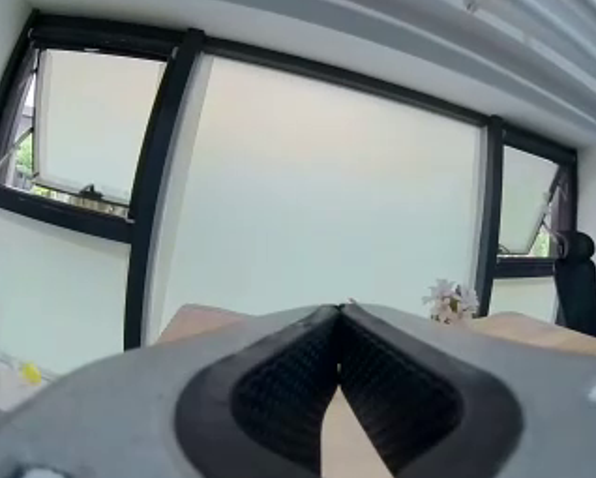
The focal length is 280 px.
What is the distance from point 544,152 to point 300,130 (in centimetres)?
165.0

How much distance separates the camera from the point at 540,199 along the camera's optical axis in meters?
1.636

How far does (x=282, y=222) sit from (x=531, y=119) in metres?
1.503

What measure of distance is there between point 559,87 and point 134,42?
7.501 feet

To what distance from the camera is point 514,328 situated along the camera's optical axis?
909 mm

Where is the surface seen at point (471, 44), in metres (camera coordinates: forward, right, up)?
(0.953, 0.800, 0.884)

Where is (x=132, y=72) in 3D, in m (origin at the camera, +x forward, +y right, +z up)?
(1.105, -0.808, 0.729)

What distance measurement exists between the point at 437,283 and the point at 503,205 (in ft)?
3.786

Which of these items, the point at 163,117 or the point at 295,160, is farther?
the point at 295,160

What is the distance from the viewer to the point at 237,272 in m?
1.272

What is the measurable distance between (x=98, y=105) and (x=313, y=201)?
1111 millimetres

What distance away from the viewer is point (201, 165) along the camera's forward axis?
1.195 meters

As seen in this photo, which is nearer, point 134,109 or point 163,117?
point 163,117

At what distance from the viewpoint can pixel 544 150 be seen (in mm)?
1397

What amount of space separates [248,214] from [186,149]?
1.298 ft

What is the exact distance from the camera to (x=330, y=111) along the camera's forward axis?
48.70 inches

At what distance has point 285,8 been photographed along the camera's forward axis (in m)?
0.826

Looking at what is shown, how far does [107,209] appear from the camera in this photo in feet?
3.782

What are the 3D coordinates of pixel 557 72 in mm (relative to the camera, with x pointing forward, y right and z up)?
(973, 1413, 847)

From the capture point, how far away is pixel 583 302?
39.54 inches
